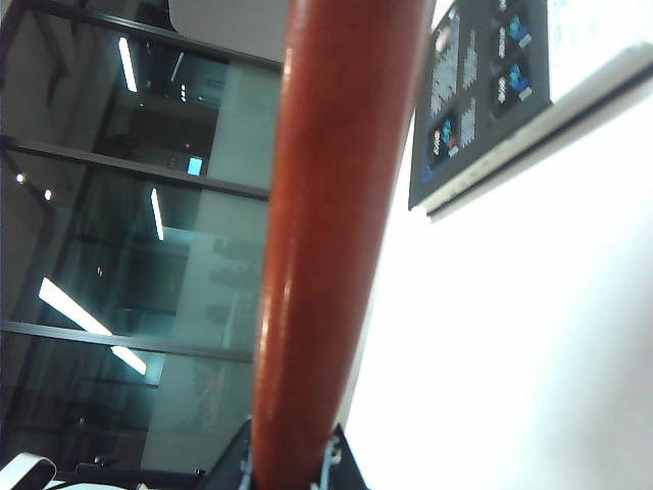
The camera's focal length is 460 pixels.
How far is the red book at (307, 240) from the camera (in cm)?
7.3
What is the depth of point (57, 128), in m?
3.35
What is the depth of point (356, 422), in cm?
52.7
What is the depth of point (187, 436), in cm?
270.5
